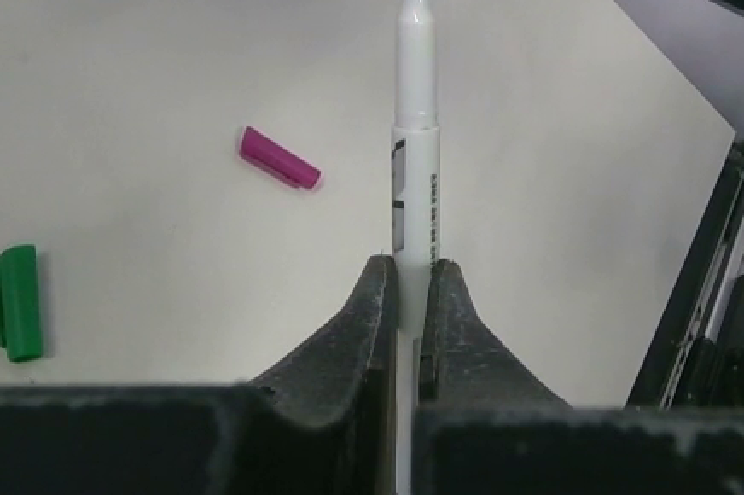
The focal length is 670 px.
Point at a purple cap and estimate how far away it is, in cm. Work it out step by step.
Pixel: (258, 151)
Endpoints: (242, 139), (315, 186)
Apparent span = sqrt((315 - 242)^2 + (186 - 139)^2) = 87 px
Actual span ≈ 4.1 cm
Distance = focal length * actual span / apparent span = 670 * 4.1 / 87 = 31.6 cm
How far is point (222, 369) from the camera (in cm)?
27.2
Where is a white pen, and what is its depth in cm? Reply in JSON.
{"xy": [413, 91], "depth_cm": 13.0}
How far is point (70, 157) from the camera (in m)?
0.28
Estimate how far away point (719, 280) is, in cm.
48.3
